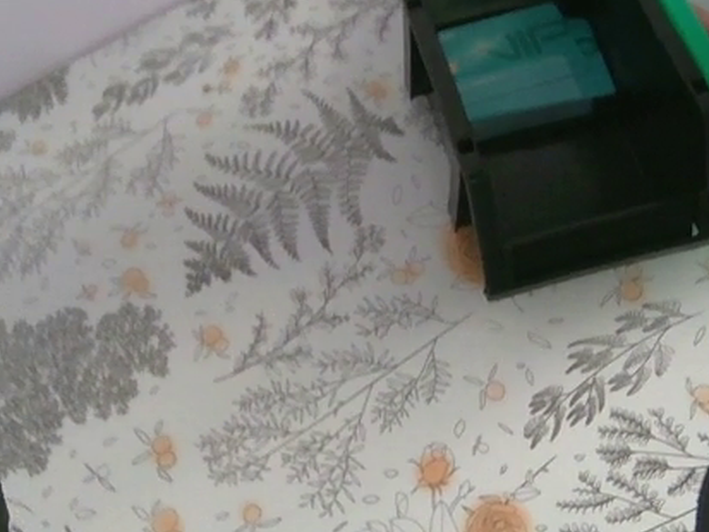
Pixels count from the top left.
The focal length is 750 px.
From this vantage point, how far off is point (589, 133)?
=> 16.7in
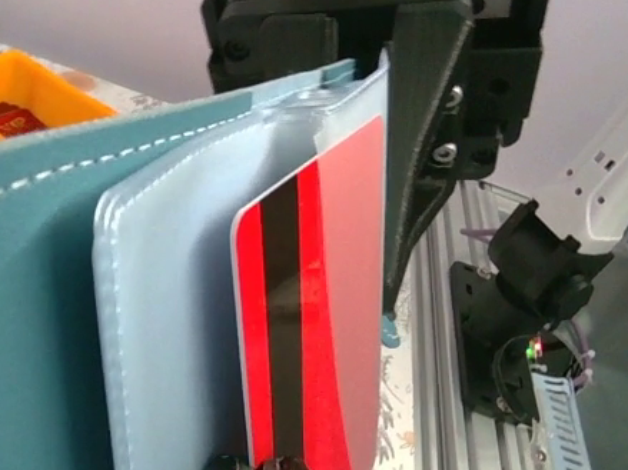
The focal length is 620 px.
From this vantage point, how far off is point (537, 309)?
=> 22.0in
